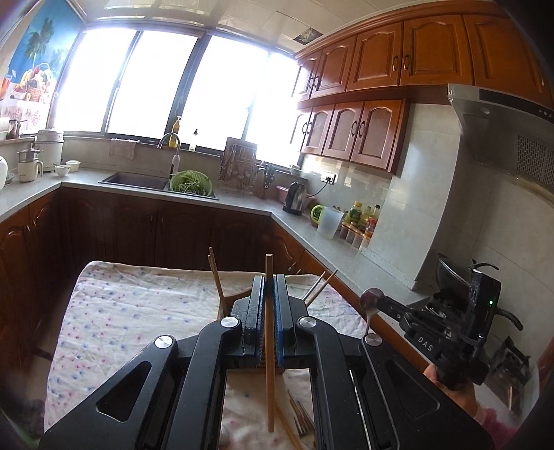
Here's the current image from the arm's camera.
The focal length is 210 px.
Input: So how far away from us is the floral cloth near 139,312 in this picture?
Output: ~392 mm
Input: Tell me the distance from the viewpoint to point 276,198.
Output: ~1834 mm
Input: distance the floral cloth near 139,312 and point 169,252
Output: ~936 mm
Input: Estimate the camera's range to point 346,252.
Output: ~1030 mm
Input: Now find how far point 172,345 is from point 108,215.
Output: ~1331 mm
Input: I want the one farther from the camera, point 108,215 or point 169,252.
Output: point 169,252
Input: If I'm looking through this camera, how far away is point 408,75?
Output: ~645 mm
